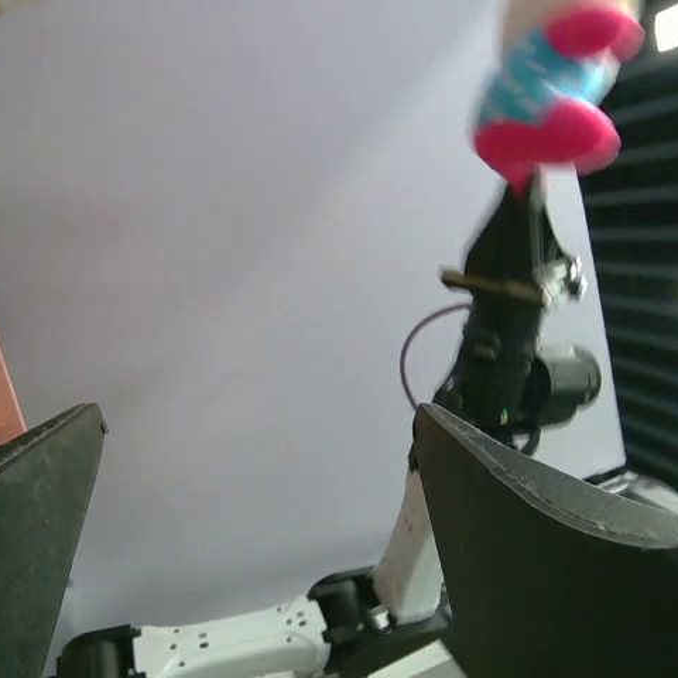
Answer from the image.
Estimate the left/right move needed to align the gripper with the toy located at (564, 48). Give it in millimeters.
Right by 166 millimeters
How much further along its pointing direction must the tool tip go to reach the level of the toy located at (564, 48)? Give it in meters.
0.243 meters
